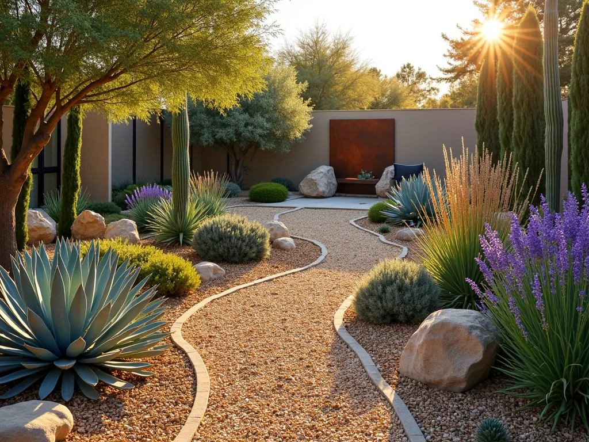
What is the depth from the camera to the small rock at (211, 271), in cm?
615.6
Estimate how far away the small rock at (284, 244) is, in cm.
803.1
